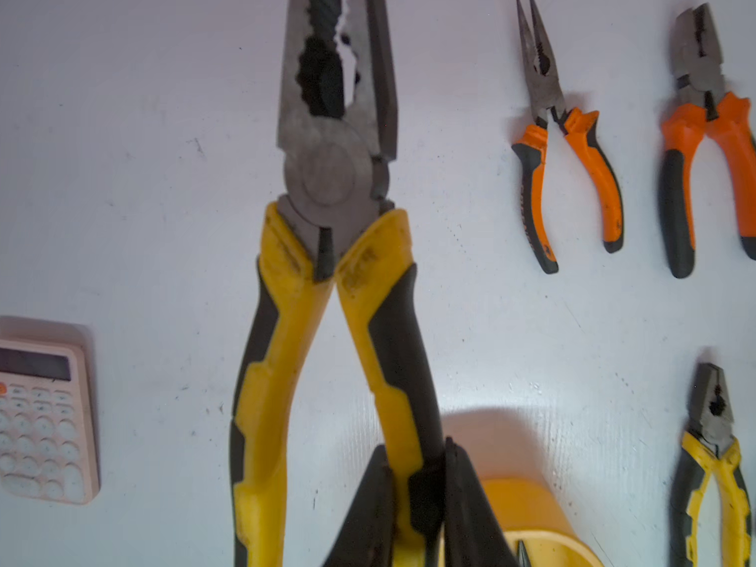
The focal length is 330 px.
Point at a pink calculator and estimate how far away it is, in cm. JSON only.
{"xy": [35, 386], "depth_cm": 27.5}
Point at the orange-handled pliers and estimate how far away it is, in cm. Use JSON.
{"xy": [710, 113], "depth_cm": 21.8}
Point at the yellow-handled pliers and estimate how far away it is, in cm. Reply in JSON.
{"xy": [710, 454], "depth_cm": 24.5}
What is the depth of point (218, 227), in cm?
26.2
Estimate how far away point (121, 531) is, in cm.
30.7
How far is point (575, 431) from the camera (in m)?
0.265
